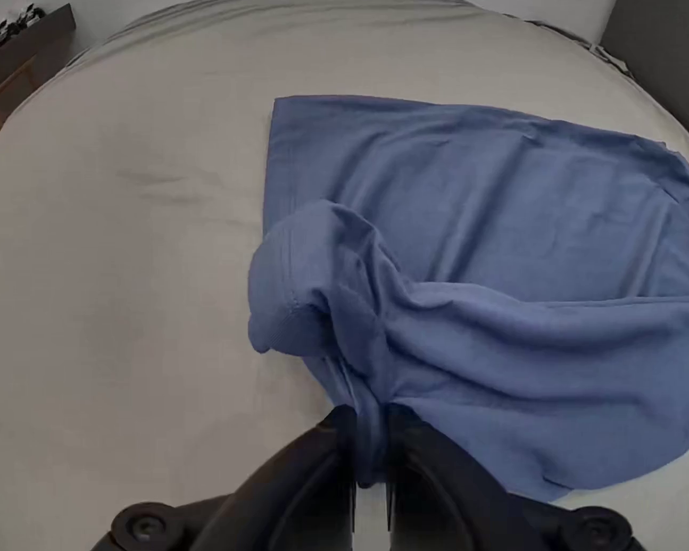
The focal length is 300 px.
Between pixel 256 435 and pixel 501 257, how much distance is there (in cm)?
16.4

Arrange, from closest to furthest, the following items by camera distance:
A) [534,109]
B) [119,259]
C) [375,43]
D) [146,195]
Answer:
[119,259], [146,195], [534,109], [375,43]

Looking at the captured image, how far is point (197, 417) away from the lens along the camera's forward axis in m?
0.12

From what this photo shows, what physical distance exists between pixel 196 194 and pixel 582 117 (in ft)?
1.57

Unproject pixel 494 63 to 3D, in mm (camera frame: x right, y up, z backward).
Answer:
(228, 338, -362)

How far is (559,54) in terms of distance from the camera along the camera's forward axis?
498 millimetres

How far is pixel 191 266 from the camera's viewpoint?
6.52 inches

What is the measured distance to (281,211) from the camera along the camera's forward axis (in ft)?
0.60

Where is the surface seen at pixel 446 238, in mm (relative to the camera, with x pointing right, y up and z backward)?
(59, 22, -167)

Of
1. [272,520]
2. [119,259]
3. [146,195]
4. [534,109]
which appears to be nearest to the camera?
[272,520]

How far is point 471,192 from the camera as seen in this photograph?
185 mm

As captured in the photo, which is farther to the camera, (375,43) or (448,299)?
(375,43)

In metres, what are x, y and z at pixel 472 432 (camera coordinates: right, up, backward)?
(0.057, -0.073, -0.119)

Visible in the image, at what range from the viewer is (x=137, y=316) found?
0.15 m

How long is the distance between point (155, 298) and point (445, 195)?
18.8 cm

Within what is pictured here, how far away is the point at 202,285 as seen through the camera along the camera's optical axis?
0.523ft

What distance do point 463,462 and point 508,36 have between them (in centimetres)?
82.7

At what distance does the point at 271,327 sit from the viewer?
0.11m

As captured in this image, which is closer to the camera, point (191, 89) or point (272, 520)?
point (272, 520)

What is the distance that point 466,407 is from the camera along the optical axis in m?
0.12

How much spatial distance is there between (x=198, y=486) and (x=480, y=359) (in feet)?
0.48

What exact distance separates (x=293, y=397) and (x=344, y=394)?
3.3cm
